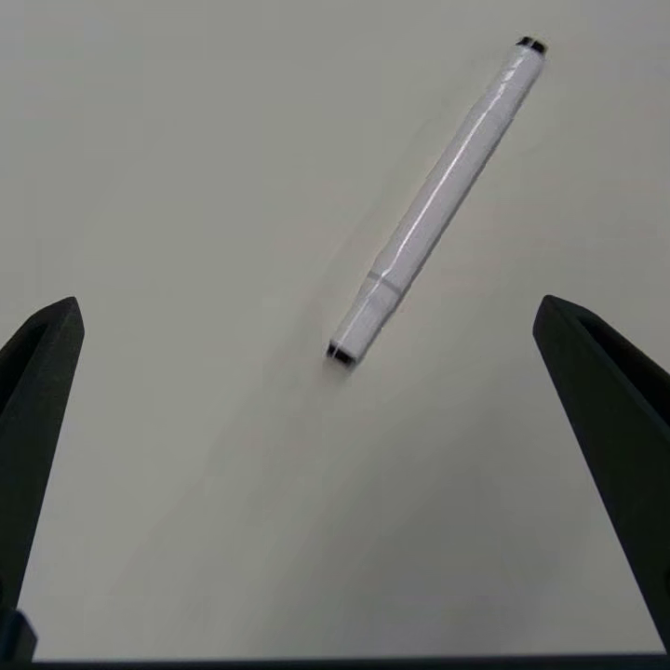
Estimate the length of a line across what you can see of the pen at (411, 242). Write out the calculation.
Real size: about 15.3 cm
Opposite edges: (338, 360), (537, 41)
Size in the image = sqrt((537 - 338)^2 + (360 - 41)^2) = 376 px
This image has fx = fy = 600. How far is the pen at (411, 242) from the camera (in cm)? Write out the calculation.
Depth = focal length * real size / size in the image = 600 * 15.3 / 376 = 24.4 cm
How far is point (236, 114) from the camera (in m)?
0.275
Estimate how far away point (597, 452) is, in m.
0.099
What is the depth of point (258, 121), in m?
0.273
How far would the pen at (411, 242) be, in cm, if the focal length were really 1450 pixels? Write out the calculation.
Depth = focal length * real size / size in the image = 1450 * 15.3 / 376 = 59.0 cm
